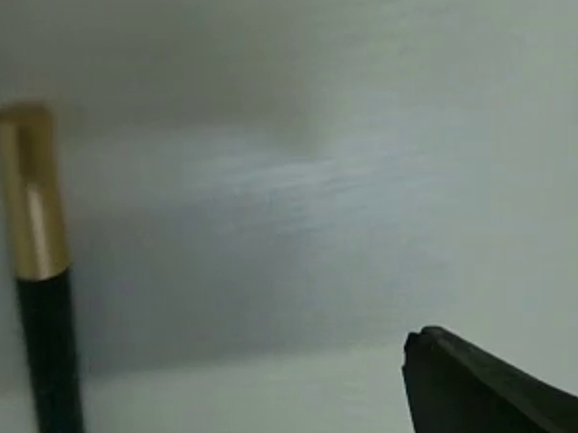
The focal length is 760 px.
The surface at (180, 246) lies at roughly 19 centimeters from the camera.
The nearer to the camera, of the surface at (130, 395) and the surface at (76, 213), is the surface at (76, 213).
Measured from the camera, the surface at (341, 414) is 23 centimeters away.
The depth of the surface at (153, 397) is 21 centimeters.
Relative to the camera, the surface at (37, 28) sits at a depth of 16 centimeters.
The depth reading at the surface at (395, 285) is 21 centimeters.
